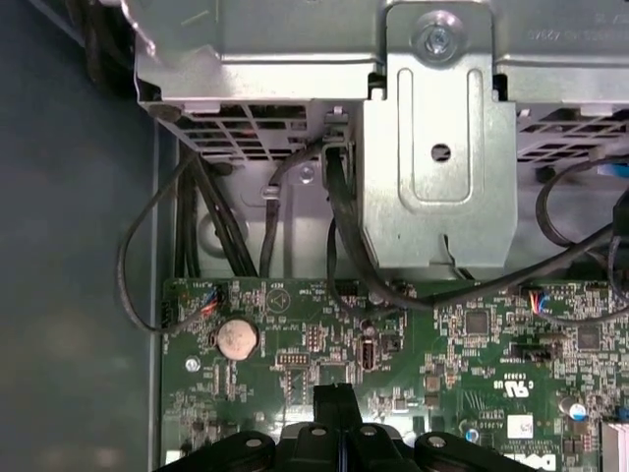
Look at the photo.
Q1. Please tell me the depth of pixel 166,413 as seen from the camera. Reply in plain English.
A1. Estimated at 200 millimetres.

Q2. What is the distance between the metal drive cage located at 437,147 and pixel 85,163, measured point to point? Reply in plain English.
A2. Straight line: 123 millimetres.

Q3. Do you think pixel 506,229 or pixel 85,163 is closer to the camera? Reply in plain English.
A3. Going with pixel 506,229.

Q4. From the camera's viewpoint, is pixel 250,282 closer in than the metal drive cage located at 437,147?
A4. no

Q5. Would you say pixel 421,238 or pixel 152,387 is farther from the camera? Reply in plain English.
A5. Pixel 152,387 is further.

